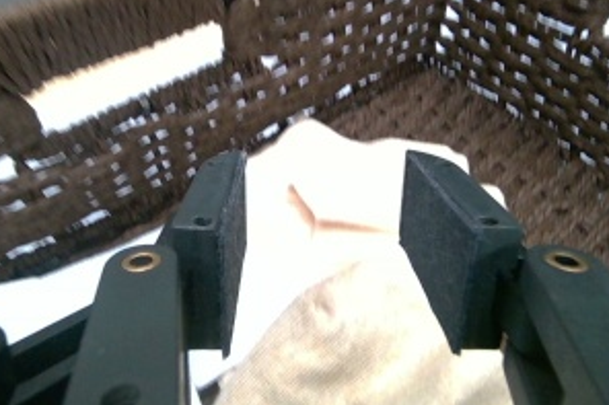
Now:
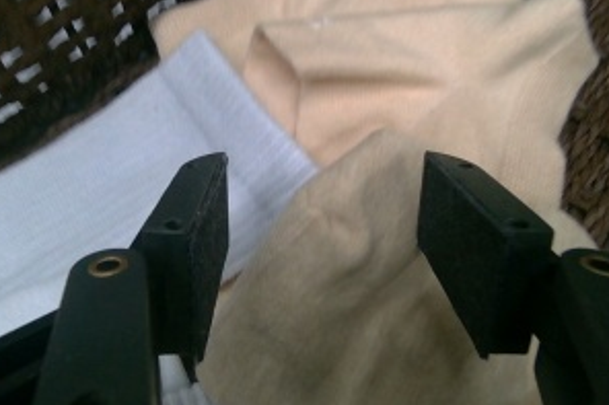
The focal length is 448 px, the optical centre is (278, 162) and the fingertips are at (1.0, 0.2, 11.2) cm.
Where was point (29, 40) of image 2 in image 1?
[136, 170]
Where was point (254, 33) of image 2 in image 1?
[287, 188]
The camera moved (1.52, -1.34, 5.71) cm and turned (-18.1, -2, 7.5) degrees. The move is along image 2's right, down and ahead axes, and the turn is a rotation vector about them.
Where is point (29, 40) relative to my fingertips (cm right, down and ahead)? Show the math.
In image 1: (136, 170)
Lens distortion: small
With the camera's turn undone = (136, 170) rotated by (18.1, 2, -7.5) degrees = (141, 44)
Shift in x = 141 - 29 = 112 px
Pixels from centre = 141 - 278 = -137 px
Depth = (focal length * move right - pixels from centre * move ahead) / shift = (448 * 1.52 - (-137) * 5.71) / 112 = (680.96 - (-782.27)) / 112 = 1463.23 / 112 = 13.1 cm
Right of the camera = (x - centre x) * depth / focal length = (29 - 278) * 13.1 / 448 = -7.3 cm
Down from the camera = (y - centre y) * depth / focal length = (40 - 162) * 13.1 / 448 = -3.6 cm
From the fingertips = (right, down, depth) - fingertips = (-7.3, -3.6, 13.1) - (1.0, 0.2, 11.2) = (-8.3, -3.8, 1.9) cm
Between the fingers? no
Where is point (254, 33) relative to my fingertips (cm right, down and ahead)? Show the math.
In image 1: (287, 188)
Lens distortion: small
With the camera's turn undone = (287, 188) rotated by (18.1, 2, -7.5) degrees = (297, 42)
Shift in x = 297 - 254 = 43 px
Pixels from centre = 297 - 278 = 19 px
Depth = (focal length * move right - pixels from centre * move ahead) / shift = (448 * 1.52 - 19 * 5.71) / 43 = (680.96 - 108.49) / 43 = 572.47 / 43 = 13.3 cm
Right of the camera = (x - centre x) * depth / focal length = (254 - 278) * 13.3 / 448 = -0.7 cm
Down from the camera = (y - centre y) * depth / focal length = (33 - 162) * 13.3 / 448 = -3.8 cm
From the fingertips = (right, down, depth) - fingertips = (-0.7, -3.8, 13.3) - (1.0, 0.2, 11.2) = (-1.7, -4.0, 2.1) cm
Between the fingers? no
